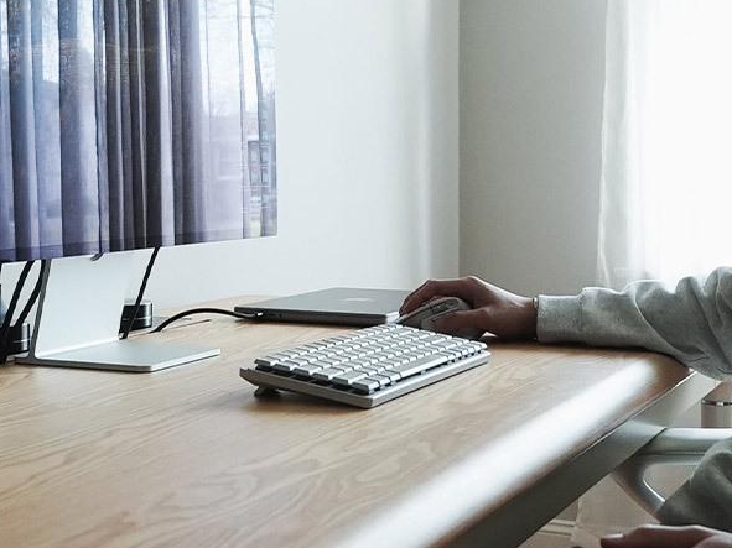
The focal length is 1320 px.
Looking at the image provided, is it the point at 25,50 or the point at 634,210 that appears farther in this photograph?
the point at 634,210

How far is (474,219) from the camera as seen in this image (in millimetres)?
3330

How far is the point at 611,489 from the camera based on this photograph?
3108mm

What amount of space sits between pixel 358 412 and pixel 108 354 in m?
0.38

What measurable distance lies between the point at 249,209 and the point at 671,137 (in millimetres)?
1609

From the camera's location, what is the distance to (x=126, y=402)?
116cm

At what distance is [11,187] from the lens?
1188 millimetres

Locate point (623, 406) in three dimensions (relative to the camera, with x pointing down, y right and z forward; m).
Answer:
(0.12, 0.24, 1.25)

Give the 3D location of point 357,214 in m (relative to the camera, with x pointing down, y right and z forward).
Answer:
(-0.12, -0.02, 2.77)

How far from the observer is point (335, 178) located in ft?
8.75

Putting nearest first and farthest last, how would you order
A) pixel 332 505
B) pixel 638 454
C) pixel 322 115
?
pixel 332 505 → pixel 638 454 → pixel 322 115

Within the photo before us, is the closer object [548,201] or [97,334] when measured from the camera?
[97,334]

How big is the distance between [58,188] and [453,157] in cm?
212

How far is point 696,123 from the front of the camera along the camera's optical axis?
9.83ft

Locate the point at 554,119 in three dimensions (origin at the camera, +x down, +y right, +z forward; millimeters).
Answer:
(-372, 449, 3204)

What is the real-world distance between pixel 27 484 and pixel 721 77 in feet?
7.93

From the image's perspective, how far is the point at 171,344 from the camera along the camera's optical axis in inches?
58.2

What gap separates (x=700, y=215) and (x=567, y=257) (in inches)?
13.8

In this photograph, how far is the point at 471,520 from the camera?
0.85m

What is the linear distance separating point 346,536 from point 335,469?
0.16 m

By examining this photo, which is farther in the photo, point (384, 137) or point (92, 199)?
point (384, 137)

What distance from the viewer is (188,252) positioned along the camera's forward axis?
2.06 m

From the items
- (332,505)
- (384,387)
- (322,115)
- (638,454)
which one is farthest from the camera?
(322,115)
